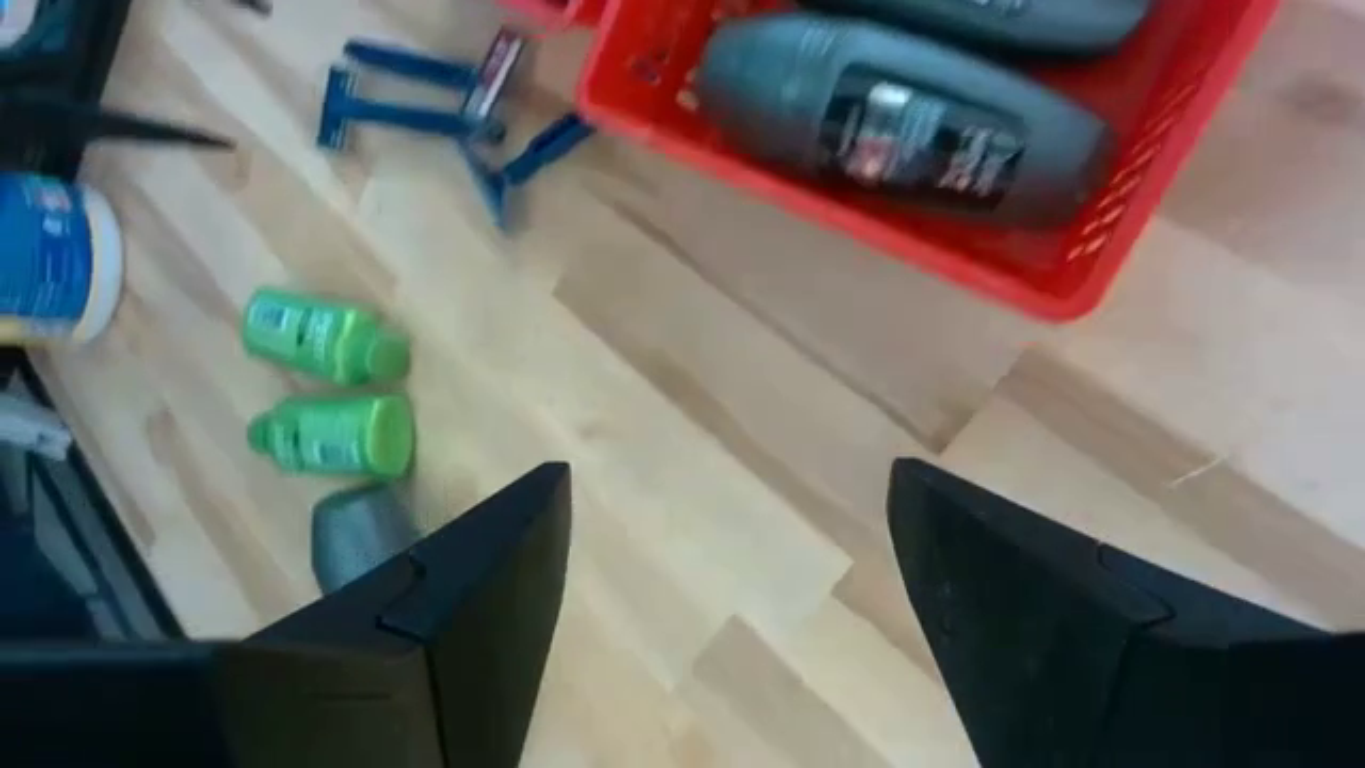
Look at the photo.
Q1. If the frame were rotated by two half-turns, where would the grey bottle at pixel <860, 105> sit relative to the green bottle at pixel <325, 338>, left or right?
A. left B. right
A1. B.

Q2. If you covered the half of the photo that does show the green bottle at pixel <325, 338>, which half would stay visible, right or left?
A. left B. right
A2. B.

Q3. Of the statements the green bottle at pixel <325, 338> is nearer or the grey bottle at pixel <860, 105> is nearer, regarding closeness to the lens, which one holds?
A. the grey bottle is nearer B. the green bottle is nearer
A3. A.

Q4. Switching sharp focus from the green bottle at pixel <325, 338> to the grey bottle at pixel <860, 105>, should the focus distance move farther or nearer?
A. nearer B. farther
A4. A.

